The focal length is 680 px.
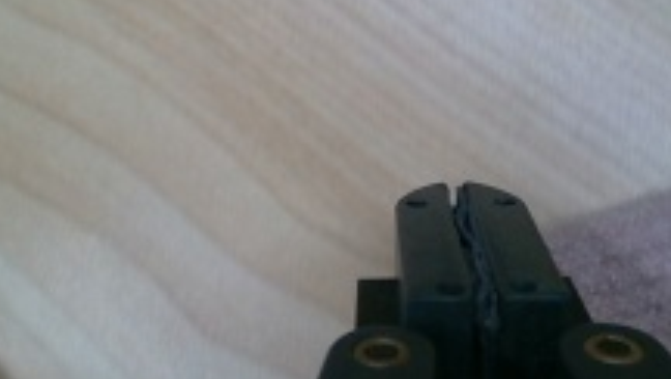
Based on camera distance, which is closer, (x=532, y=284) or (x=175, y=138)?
(x=532, y=284)

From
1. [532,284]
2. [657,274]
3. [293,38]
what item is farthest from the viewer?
[293,38]

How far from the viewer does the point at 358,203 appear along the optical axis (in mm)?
127

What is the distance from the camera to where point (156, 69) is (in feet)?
0.46

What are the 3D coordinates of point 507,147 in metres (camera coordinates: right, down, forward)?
(0.032, -0.008, 0.124)

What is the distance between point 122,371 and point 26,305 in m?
0.02

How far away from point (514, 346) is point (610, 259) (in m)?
0.05

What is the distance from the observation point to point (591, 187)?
0.12 m

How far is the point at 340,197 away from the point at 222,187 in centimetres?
2.3

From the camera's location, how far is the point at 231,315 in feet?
0.42

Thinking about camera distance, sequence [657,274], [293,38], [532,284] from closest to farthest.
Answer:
[532,284] < [657,274] < [293,38]

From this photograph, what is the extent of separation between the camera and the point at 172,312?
0.13 m

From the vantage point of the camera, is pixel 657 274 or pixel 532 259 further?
pixel 657 274

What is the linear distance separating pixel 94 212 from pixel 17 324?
26mm

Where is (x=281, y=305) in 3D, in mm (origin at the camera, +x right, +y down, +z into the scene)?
(-10, 22, 127)

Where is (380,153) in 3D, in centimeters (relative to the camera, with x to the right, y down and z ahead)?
(0.9, -0.7, 12.8)

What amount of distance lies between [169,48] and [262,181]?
3.4cm

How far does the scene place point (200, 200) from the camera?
5.24 inches

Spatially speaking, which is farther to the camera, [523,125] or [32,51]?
[32,51]

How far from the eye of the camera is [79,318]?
0.438 feet

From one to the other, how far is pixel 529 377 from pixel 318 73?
0.255ft

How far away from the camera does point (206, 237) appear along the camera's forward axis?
0.13m

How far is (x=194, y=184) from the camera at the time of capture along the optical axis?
0.13 m
